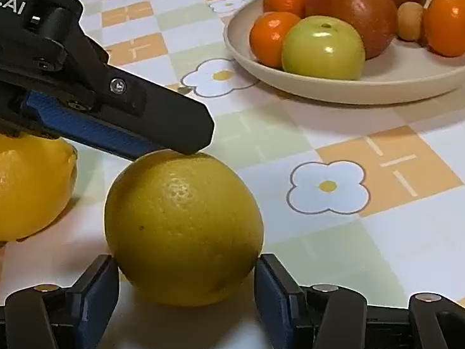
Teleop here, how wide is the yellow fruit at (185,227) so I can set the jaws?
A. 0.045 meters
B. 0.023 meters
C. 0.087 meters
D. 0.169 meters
A
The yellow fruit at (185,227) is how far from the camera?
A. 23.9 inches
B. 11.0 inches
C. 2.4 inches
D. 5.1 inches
D
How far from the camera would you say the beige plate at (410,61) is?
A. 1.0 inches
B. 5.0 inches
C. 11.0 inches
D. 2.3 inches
C
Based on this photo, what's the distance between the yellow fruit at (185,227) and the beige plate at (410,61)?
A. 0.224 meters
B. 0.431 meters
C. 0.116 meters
A
